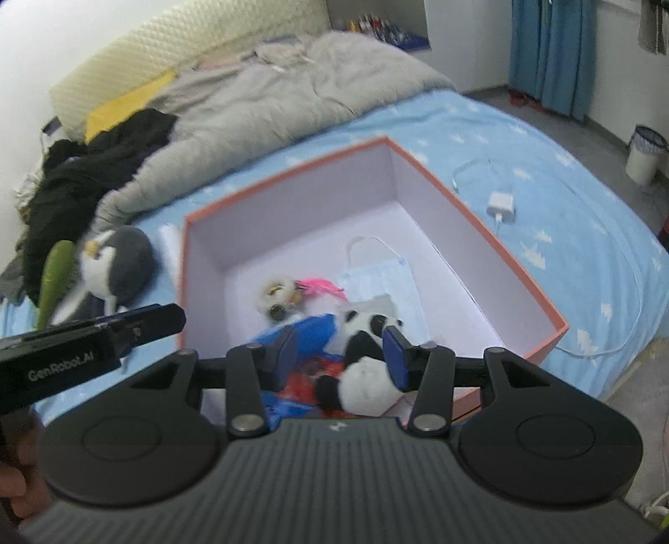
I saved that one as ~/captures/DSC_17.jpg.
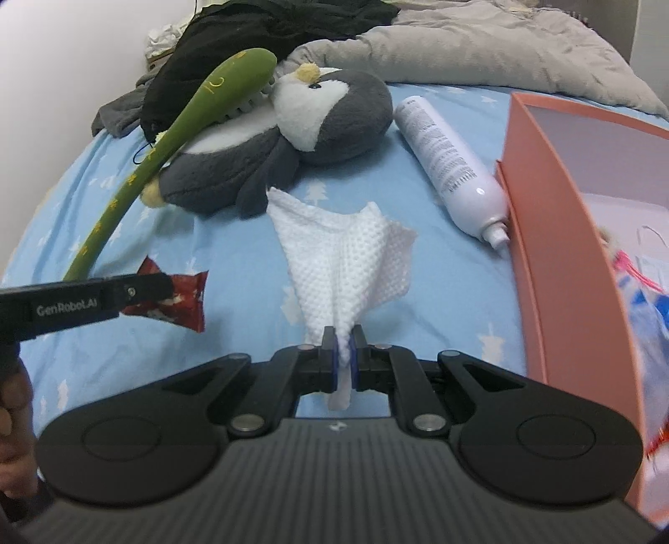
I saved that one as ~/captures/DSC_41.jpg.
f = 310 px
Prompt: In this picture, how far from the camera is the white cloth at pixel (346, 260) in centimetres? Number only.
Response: 14.5

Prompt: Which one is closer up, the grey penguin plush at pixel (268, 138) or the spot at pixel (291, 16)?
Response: grey penguin plush at pixel (268, 138)

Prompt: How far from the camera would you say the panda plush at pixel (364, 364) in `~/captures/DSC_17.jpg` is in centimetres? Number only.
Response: 25.6

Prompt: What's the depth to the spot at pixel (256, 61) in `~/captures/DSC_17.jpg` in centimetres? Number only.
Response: 96.7

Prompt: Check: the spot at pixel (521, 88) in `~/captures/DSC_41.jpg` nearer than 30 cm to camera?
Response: no

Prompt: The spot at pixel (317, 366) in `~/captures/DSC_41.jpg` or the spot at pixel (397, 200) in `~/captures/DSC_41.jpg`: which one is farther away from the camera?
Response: spot at pixel (397, 200) in `~/captures/DSC_41.jpg`

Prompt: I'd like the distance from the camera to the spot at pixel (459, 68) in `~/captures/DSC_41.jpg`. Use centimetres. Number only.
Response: 43.0

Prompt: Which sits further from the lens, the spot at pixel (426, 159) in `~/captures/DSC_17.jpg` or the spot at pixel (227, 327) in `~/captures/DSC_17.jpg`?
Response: spot at pixel (426, 159) in `~/captures/DSC_17.jpg`

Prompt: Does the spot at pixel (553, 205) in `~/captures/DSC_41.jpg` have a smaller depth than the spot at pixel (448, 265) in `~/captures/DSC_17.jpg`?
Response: yes

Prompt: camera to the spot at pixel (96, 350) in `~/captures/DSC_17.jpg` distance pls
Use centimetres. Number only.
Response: 14.9

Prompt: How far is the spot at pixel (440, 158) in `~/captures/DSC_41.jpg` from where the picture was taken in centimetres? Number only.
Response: 28.8

